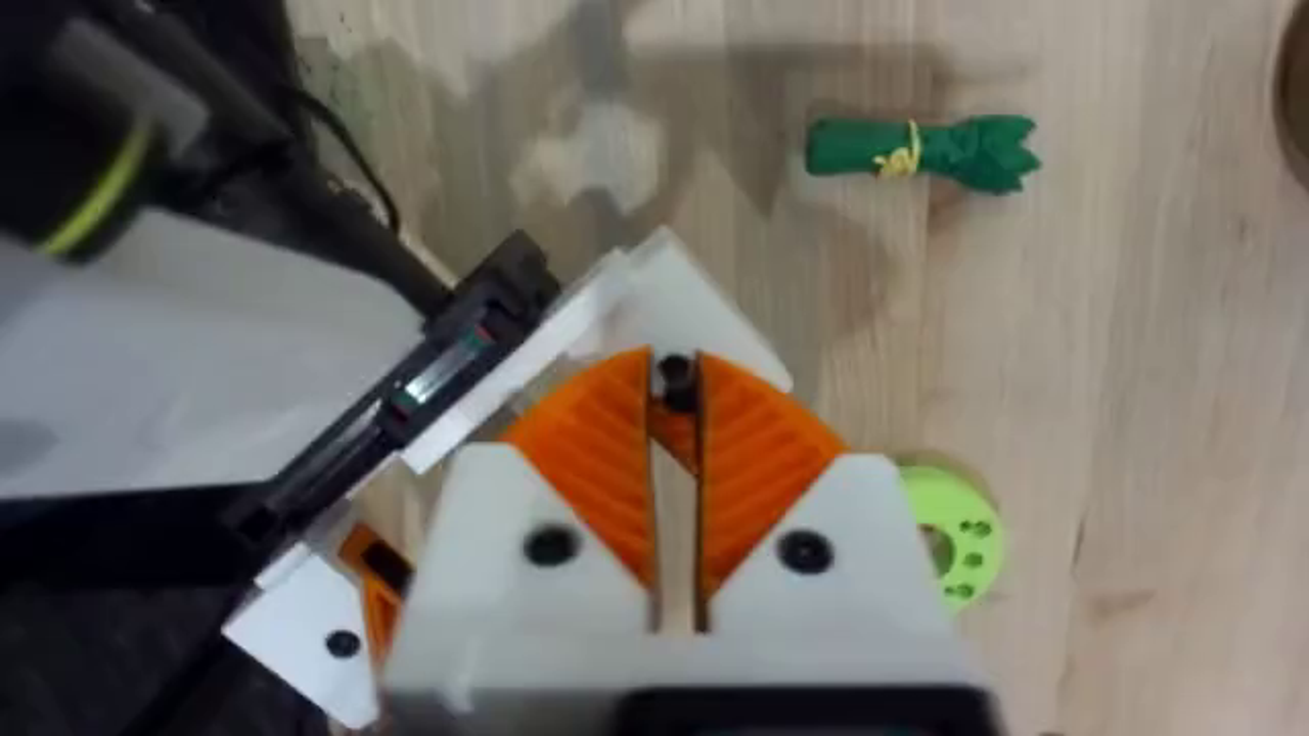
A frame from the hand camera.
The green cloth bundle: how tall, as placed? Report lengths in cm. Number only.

2.7

